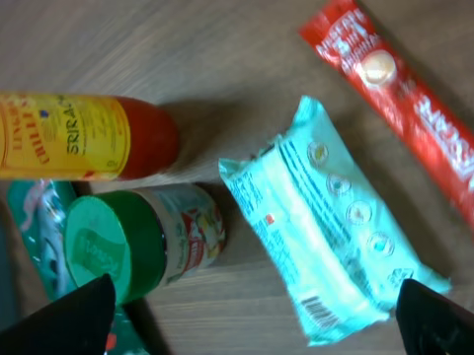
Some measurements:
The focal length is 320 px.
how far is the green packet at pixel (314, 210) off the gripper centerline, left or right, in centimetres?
Right by 2.9cm
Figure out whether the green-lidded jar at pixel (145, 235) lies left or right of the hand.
Left
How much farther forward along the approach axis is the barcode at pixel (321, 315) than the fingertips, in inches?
About 2.0in
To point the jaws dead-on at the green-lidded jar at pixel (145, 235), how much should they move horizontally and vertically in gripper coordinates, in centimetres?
Left by 5.9cm; down by 2.8cm
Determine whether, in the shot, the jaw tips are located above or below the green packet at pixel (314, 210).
Below
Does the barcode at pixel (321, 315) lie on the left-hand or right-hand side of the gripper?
Right
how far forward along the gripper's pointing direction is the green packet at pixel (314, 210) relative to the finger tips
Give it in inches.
About 2.6in
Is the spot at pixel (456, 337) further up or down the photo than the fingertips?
Down
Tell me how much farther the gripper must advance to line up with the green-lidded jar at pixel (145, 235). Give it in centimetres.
About 7.1cm
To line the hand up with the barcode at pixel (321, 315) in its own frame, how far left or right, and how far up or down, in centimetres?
Right by 3.5cm; down by 6.5cm
